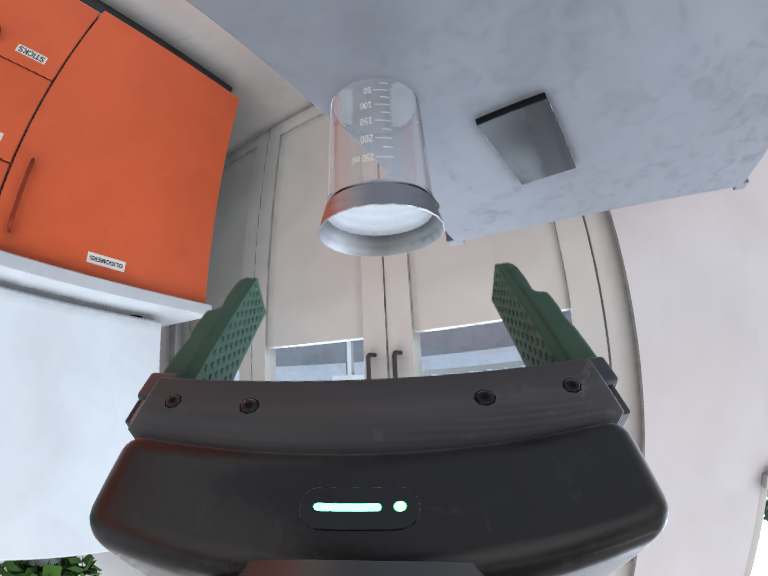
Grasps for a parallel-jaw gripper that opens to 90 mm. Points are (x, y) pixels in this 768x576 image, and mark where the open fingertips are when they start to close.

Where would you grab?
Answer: [[491, 158], [573, 129]]

